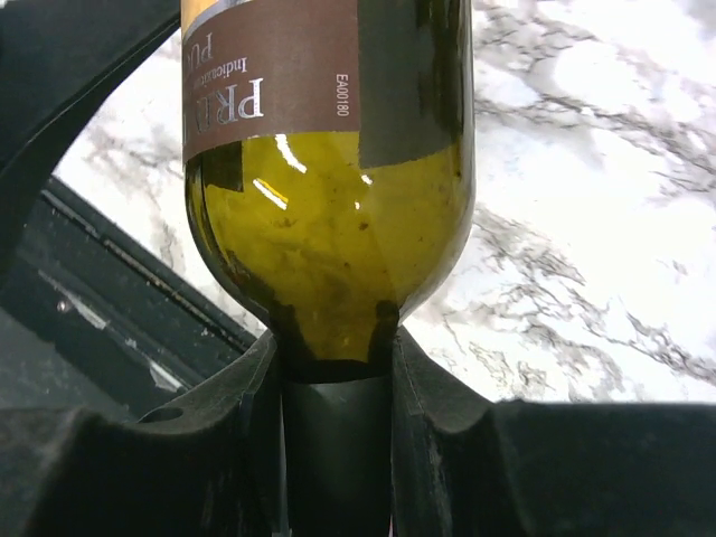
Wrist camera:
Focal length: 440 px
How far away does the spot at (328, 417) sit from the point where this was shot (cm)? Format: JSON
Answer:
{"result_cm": 11.2}
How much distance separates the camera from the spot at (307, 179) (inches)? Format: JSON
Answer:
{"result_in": 3.6}
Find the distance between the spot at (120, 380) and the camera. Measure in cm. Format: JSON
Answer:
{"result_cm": 43.5}
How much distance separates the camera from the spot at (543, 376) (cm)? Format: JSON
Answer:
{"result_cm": 35.4}
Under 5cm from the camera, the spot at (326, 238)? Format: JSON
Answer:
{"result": false}
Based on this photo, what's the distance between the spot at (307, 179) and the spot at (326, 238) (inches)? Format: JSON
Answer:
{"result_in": 0.6}
